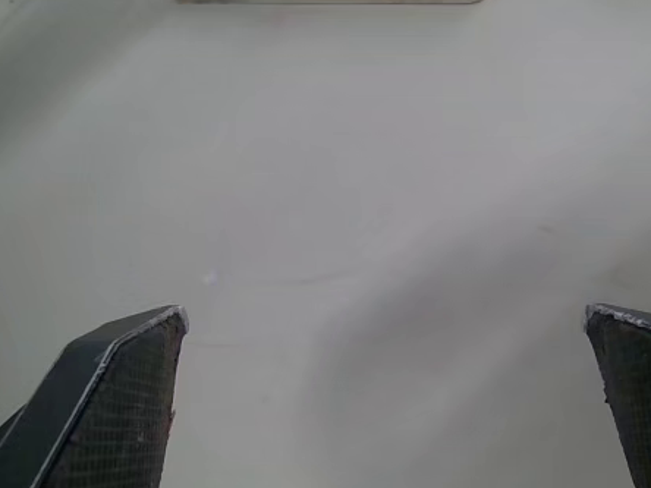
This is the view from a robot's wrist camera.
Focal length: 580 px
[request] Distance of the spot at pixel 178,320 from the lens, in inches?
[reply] 3.7
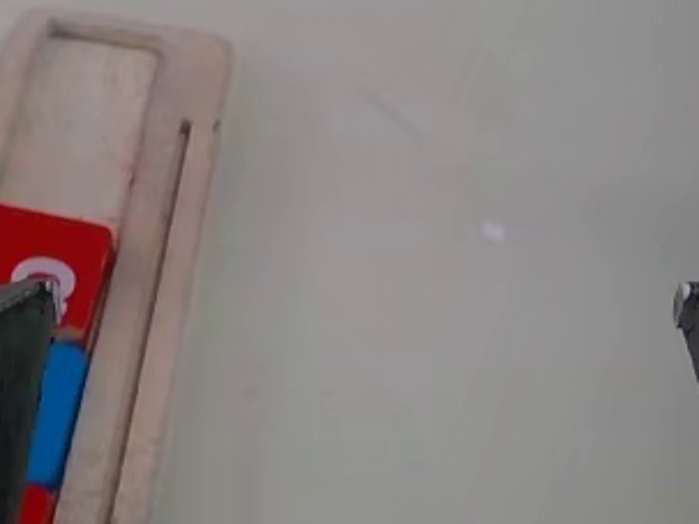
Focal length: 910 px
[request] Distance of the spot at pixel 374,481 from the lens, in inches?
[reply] 8.0
